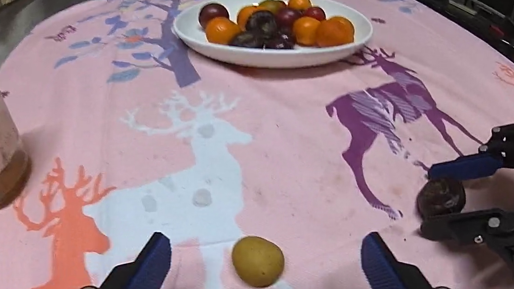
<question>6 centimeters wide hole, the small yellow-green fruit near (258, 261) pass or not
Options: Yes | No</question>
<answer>Yes</answer>
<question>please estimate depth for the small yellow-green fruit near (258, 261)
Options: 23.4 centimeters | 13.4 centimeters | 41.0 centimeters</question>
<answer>13.4 centimeters</answer>
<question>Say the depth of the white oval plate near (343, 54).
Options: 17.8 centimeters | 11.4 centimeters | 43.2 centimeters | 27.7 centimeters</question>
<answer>27.7 centimeters</answer>
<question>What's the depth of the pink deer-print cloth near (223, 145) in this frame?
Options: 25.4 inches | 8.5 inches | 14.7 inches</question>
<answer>8.5 inches</answer>
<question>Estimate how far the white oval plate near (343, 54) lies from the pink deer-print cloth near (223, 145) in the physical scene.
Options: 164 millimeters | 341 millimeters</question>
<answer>164 millimeters</answer>
